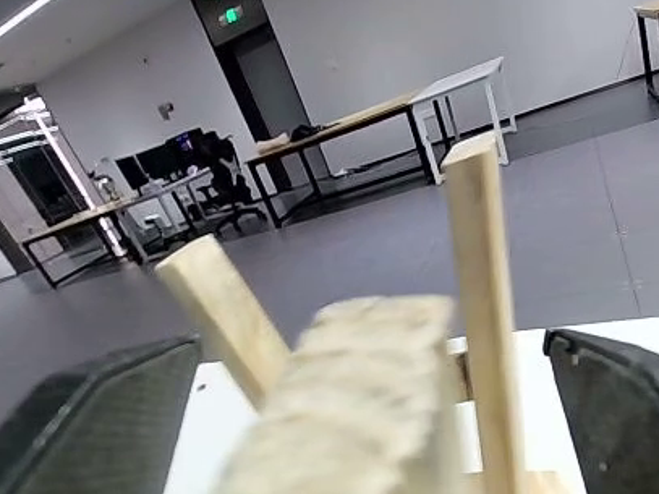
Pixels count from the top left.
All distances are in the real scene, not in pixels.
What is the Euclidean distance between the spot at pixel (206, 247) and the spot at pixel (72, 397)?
0.134 m
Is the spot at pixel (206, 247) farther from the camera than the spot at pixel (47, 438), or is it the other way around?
the spot at pixel (206, 247)
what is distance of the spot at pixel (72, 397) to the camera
0.069 m
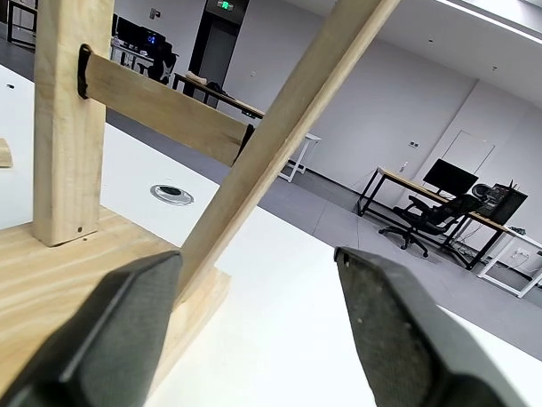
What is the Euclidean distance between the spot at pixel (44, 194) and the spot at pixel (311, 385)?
0.219 m
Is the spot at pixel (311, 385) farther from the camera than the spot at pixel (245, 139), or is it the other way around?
the spot at pixel (311, 385)
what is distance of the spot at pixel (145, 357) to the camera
0.069 m
